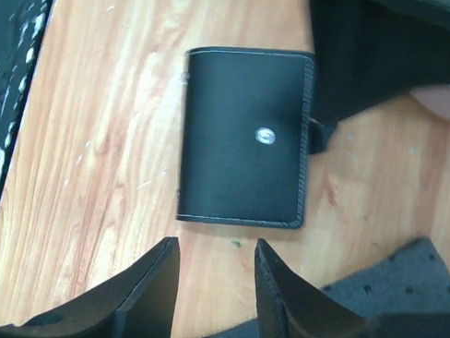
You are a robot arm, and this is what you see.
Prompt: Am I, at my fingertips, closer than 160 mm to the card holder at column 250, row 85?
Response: Yes

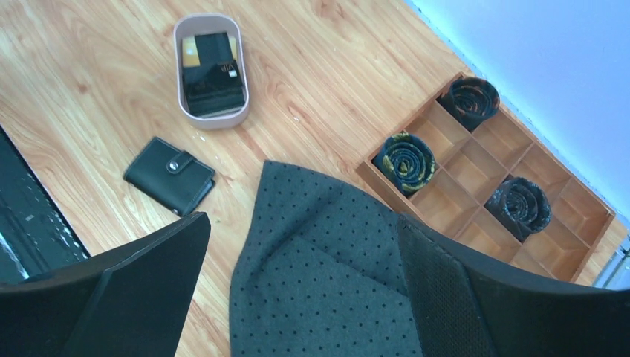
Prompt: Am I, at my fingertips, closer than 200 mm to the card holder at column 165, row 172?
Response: No

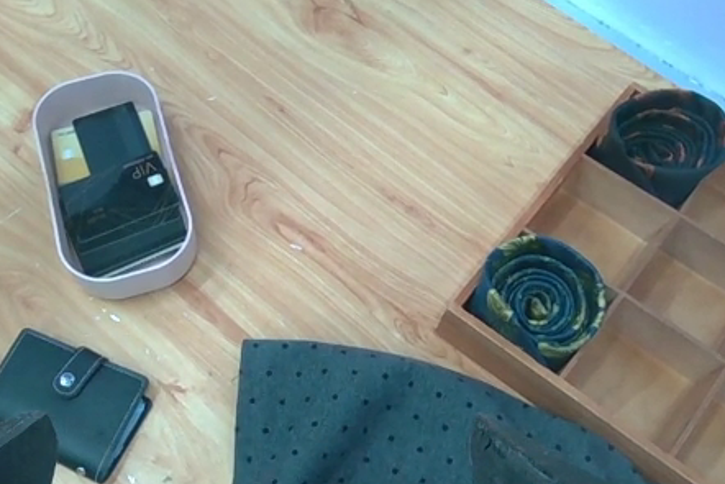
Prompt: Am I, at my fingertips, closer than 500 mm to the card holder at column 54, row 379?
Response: Yes

